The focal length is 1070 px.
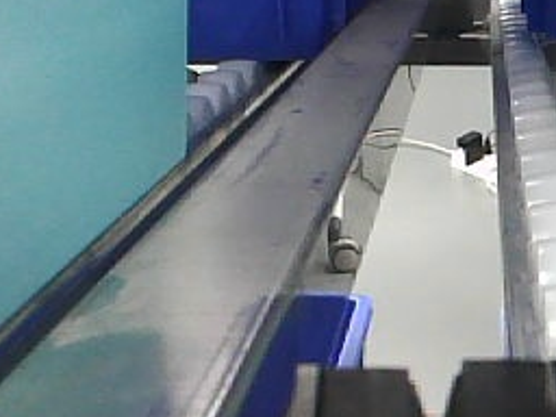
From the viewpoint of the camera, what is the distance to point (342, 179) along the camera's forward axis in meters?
0.370

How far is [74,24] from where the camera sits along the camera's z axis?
32.2 centimetres

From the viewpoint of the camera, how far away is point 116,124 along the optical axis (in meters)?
0.364

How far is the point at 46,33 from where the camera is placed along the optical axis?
30.4 centimetres

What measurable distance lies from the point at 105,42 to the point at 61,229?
0.064m

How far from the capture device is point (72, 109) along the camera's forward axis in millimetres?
326

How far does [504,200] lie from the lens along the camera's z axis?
1.377 ft

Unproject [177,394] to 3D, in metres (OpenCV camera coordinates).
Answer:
(-0.022, 0.041, 0.244)

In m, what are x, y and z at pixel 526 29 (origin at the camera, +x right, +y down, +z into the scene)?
(0.150, -0.109, 0.634)

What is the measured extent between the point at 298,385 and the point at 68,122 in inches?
8.77

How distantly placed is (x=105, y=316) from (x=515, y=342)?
124 mm

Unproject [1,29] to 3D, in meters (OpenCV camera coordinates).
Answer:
(-0.068, -0.045, 0.276)

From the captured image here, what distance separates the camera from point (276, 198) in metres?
0.344

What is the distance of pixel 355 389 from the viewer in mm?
109

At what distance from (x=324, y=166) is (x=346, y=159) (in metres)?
0.019

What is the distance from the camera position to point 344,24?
2.187ft
